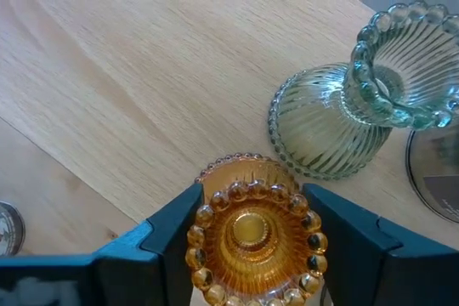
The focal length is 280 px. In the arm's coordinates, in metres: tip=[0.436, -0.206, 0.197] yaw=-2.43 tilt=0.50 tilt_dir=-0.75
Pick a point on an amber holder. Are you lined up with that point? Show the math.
Amber holder: at (257, 242)
Spot straight below the gripper: (259, 198)
Offset right in the image ≈ -0.001 m
Offset up in the image ≈ -0.012 m
Image right, in the arm's axes = (cos(yaw), sin(yaw)) = (cos(-2.43), sin(-2.43)) = (-0.757, -0.653)
Image up, in the arm's axes = (-sin(yaw), cos(yaw)) = (0.653, -0.757)
Move = offset right * image right + offset up * image up = -0.001 * (-0.757, -0.653) + (-0.012) * (0.653, -0.757) = (-0.007, 0.010) m
Goal = tip + move = (0.436, -0.206) + (-0.007, 0.010) = (0.429, -0.196) m
Distance to move = sqrt((-0.007)^2 + 0.010^2) = 0.012 m
Lined up (within 0.02 m)? 0.012 < 0.02, so yes
